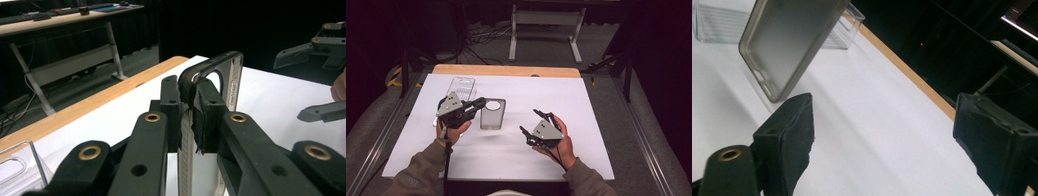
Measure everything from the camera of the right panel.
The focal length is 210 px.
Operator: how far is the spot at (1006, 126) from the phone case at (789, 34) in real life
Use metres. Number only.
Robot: 0.183
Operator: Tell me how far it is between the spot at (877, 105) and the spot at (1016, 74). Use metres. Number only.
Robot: 1.560
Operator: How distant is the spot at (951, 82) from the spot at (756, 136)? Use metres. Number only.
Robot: 2.128
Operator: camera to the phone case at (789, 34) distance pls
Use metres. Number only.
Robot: 0.195
